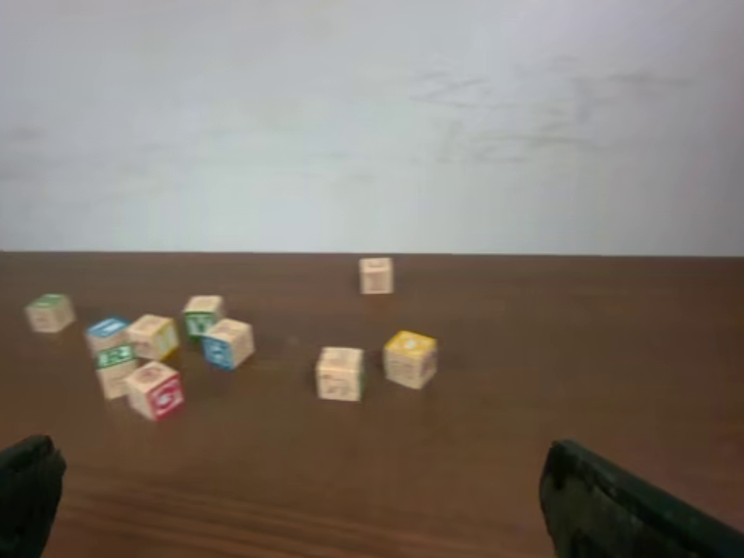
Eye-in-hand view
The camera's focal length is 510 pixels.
If a reach ended at the blue-faced cube at pixel column 229, row 339 instead of the yellow-faced cube at pixel column 412, row 348, which way must the arm go to fix it, right or left? Format: JSON
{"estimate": "right"}
In an image editor, if I drag the yellow-faced cube at pixel column 412, row 348 horizontally until it overlaps the gripper, which direction, left or right, do I drag? Format: JSON
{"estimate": "left"}
Is the pixel column number of the blue-faced cube at pixel column 229, row 339 lower than that of the image's centre column? Format: JSON
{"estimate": "yes"}
